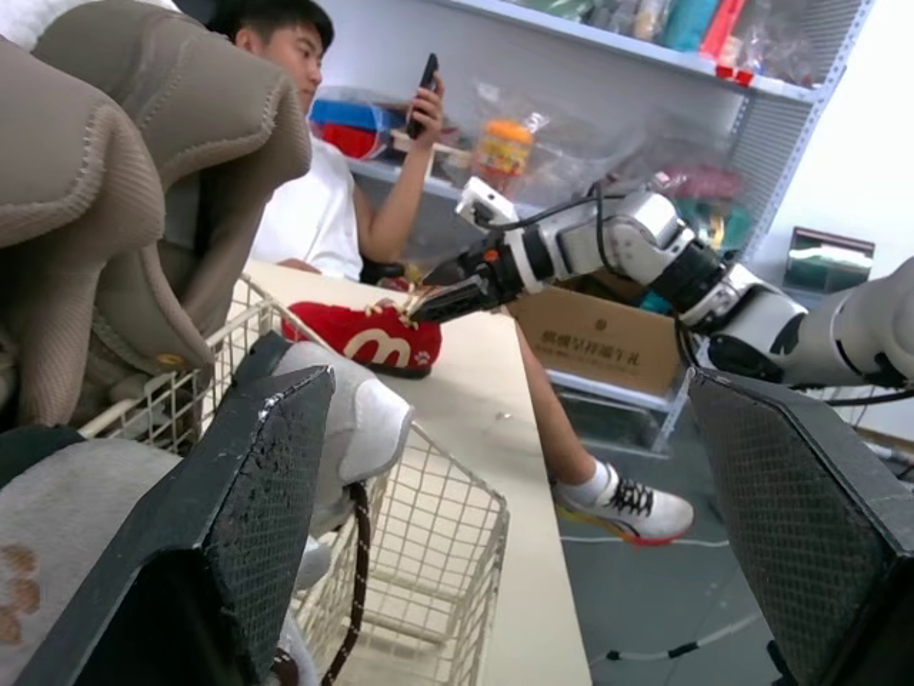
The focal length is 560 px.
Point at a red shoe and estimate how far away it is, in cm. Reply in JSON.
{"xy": [376, 336], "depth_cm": 55.6}
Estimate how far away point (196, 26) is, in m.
0.158
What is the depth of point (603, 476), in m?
1.024
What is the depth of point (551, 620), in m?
0.367
